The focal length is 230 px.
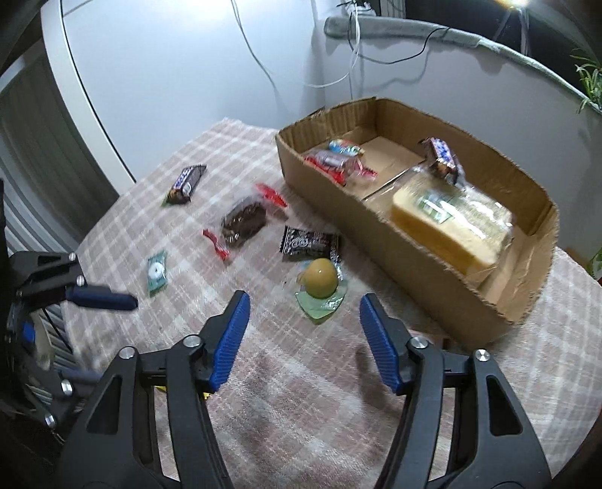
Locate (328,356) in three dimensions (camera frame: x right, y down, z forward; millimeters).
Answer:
(18, 83, 147)

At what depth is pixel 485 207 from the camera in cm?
15.2

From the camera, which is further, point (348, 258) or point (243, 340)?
point (348, 258)

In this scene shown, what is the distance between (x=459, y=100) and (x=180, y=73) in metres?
0.640

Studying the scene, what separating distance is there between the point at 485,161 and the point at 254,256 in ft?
0.861

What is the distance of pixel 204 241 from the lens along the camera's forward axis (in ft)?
0.748

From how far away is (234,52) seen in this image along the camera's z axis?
37.3 centimetres

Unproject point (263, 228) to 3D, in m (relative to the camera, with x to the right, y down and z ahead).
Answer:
(-0.039, -0.009, 0.227)

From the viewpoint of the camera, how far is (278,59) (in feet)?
1.540

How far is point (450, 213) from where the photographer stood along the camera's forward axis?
157mm

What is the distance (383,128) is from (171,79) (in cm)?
38.8

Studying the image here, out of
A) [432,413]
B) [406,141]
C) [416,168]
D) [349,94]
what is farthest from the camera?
[349,94]

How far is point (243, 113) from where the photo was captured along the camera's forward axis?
1.603ft

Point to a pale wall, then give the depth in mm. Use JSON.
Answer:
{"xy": [180, 67], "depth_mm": 308}

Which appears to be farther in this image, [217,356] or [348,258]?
[348,258]

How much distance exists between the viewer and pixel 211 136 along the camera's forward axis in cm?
38.2

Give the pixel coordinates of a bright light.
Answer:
[513, 3]

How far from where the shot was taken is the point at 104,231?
0.272m

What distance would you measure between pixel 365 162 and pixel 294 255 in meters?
0.146

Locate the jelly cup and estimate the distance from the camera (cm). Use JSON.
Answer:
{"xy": [320, 282], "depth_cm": 16.8}
